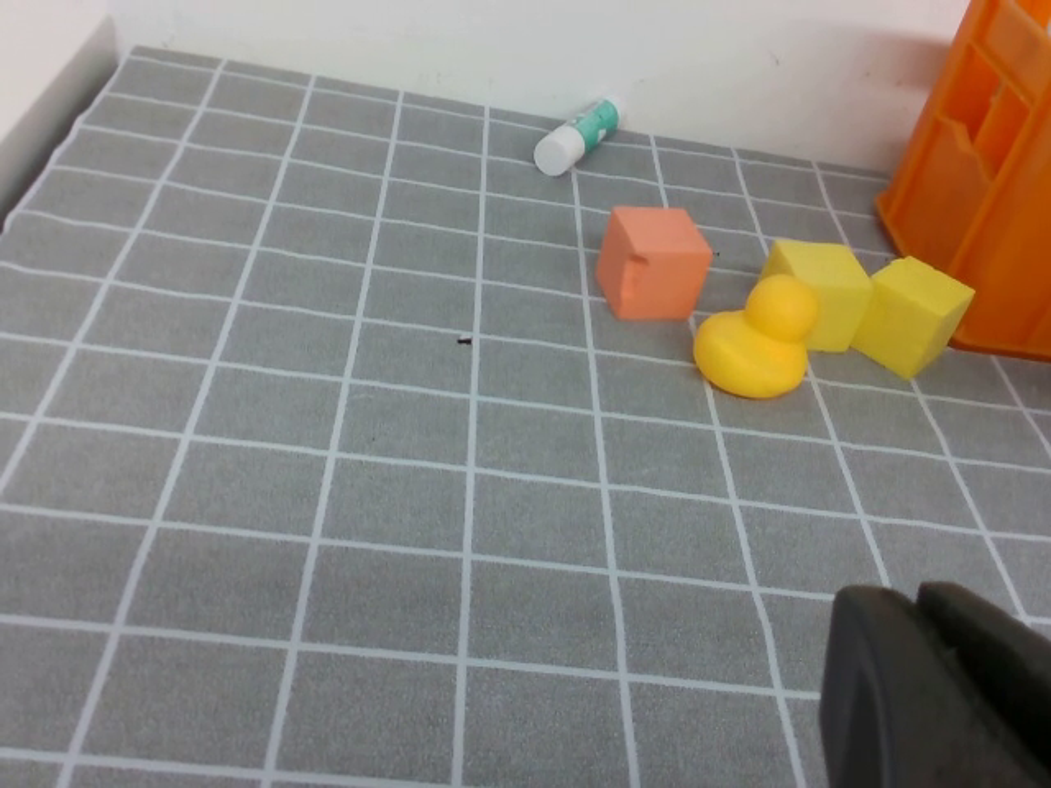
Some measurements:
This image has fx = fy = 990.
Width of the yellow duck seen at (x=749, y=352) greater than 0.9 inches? Yes.
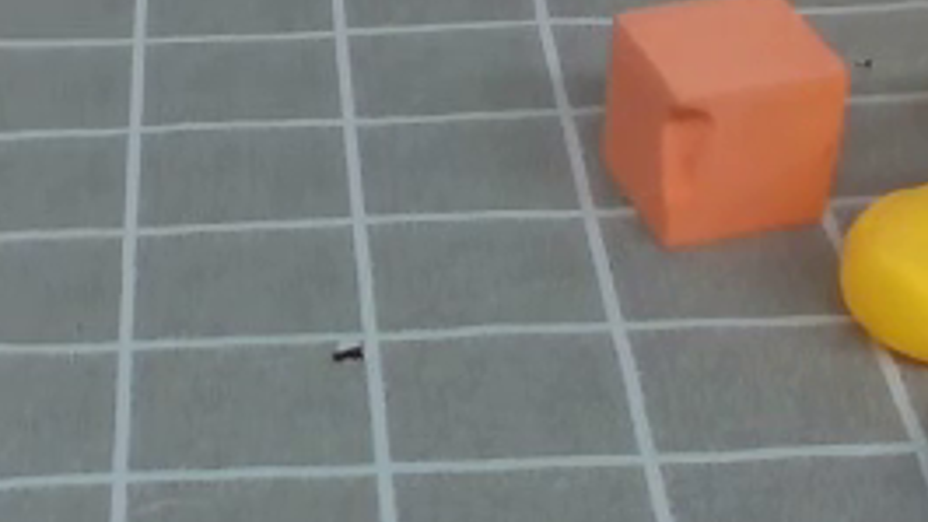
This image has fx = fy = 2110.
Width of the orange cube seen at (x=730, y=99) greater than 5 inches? No.
